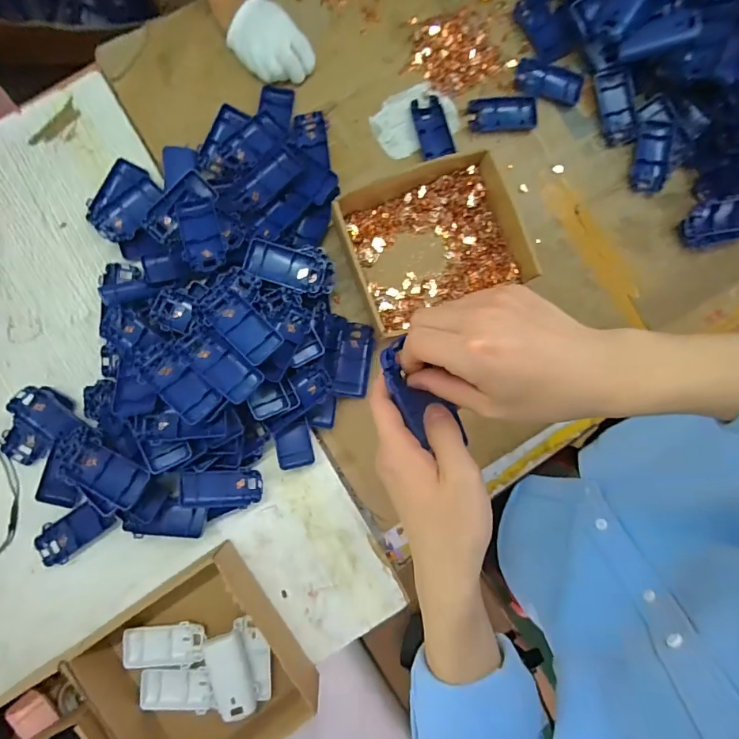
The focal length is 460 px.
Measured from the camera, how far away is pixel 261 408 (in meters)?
0.539

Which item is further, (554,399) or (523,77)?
(523,77)

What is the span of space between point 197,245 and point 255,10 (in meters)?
0.317

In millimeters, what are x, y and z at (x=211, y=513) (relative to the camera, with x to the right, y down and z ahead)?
(-192, 174, 563)

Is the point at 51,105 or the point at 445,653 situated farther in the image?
the point at 51,105

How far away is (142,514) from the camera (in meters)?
0.540

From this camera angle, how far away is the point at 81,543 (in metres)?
0.567

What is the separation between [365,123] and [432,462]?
0.514 meters

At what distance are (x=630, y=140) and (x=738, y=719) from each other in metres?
0.637

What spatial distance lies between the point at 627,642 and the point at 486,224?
1.555 ft

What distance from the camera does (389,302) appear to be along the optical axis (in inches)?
24.16

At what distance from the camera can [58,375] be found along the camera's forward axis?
0.586 meters

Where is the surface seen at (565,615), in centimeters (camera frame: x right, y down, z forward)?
(19.0, 23.9, 44.9)

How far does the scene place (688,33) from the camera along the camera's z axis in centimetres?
55.4

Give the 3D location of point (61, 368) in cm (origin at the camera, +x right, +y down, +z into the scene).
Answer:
(-39.1, -0.2, 58.8)

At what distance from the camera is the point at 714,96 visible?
57.6cm

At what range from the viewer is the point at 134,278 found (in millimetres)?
577

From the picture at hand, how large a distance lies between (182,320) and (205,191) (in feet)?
0.544

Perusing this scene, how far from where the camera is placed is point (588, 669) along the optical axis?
345 millimetres

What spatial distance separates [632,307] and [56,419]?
2.473ft

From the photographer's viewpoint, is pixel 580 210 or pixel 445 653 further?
pixel 580 210
